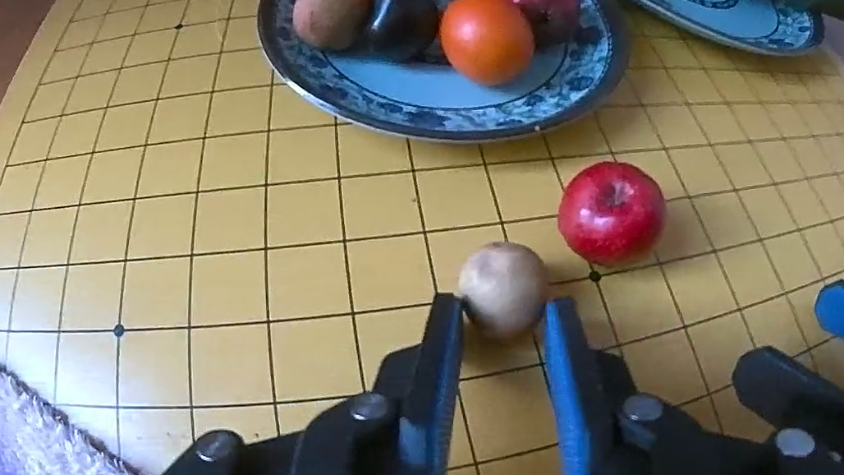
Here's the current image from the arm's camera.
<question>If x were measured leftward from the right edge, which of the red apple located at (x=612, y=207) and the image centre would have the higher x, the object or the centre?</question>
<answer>the centre</answer>
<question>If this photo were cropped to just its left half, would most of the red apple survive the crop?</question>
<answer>no</answer>
